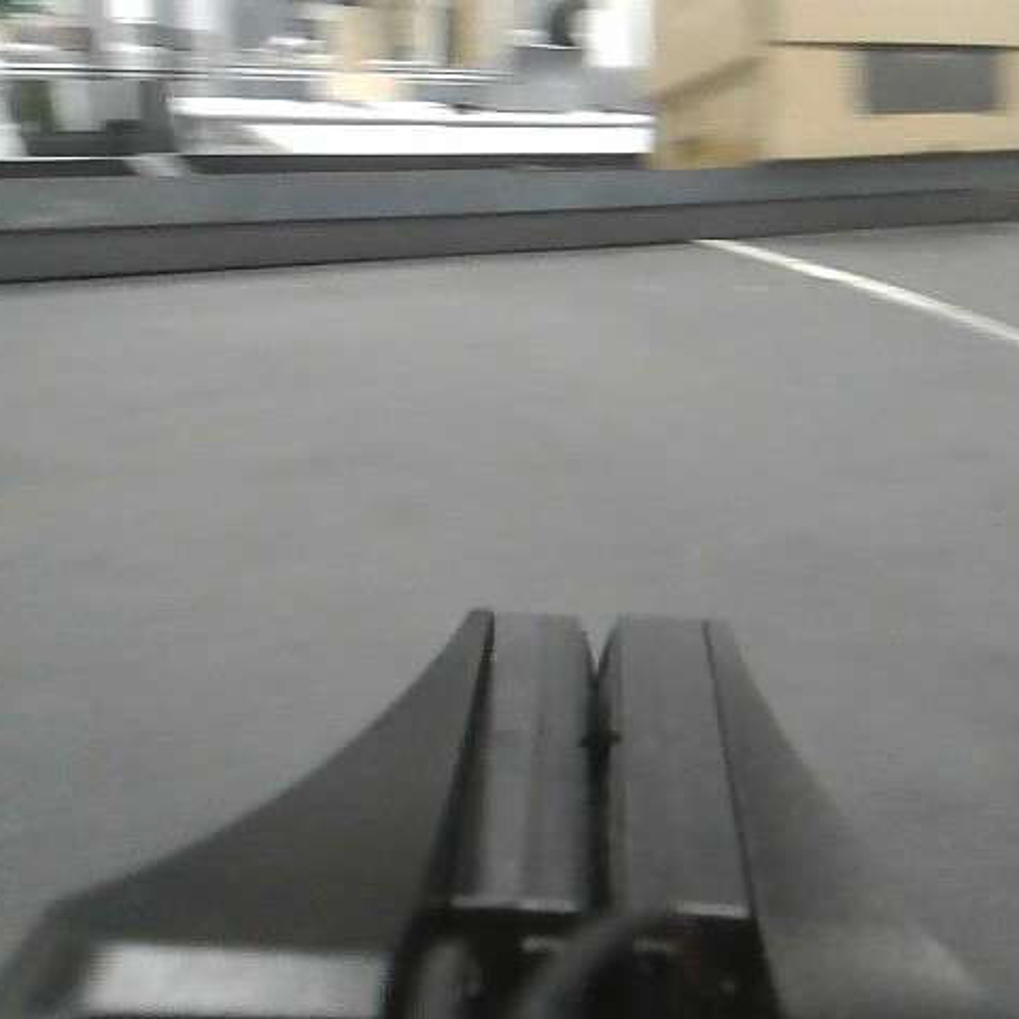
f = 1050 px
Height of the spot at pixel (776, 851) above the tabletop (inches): 5.9
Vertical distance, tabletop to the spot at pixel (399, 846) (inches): 6.0
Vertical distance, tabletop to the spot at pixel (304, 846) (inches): 6.0
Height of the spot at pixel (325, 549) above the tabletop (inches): 0.0
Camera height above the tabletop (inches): 8.2
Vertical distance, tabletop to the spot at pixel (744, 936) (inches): 6.0
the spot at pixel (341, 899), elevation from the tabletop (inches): 6.1
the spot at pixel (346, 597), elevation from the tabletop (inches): 0.0
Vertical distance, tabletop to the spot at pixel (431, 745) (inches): 5.8
